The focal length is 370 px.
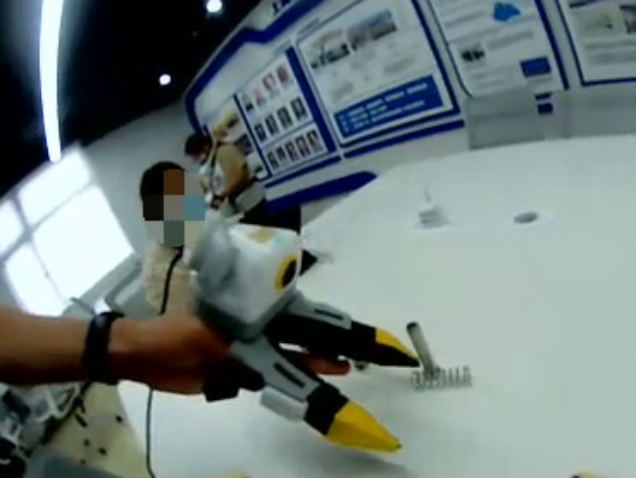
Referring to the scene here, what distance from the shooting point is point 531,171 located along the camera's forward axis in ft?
2.250

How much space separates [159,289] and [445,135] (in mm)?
2069

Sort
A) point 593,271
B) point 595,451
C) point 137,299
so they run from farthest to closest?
point 137,299, point 593,271, point 595,451

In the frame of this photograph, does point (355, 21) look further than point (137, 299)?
Yes

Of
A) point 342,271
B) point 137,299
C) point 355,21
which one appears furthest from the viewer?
point 355,21

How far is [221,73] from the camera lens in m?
3.687

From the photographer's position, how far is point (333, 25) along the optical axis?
2.482 meters

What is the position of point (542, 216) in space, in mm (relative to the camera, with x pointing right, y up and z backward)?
(333, 47, -475)

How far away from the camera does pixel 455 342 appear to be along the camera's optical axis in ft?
1.047

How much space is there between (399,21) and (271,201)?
2.562m

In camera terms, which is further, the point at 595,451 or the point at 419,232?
the point at 419,232

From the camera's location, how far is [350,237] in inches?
30.88

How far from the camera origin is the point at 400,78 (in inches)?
92.83

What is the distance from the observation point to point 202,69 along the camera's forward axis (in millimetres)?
3895

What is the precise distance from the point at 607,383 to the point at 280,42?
3386 millimetres

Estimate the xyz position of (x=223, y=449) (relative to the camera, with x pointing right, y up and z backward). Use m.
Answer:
(-0.117, -0.219, -0.341)

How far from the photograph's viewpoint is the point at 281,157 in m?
3.706

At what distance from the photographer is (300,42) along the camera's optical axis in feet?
9.111

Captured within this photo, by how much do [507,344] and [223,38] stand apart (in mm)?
4069

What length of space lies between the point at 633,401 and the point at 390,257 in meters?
0.442

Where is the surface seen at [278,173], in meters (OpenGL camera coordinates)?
(-0.444, 0.707, -3.868)

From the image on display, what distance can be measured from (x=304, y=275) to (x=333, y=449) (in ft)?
1.465

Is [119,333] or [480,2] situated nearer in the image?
[119,333]
